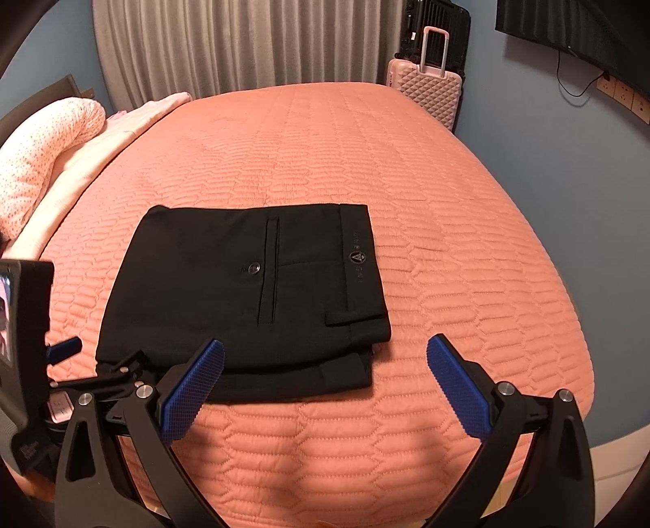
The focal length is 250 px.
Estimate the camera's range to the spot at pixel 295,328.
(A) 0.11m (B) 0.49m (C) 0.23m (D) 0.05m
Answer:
(C)
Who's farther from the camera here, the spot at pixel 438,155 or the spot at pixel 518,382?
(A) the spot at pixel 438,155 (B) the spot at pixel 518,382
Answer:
(A)
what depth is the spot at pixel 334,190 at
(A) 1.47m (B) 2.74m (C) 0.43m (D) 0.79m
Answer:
(C)
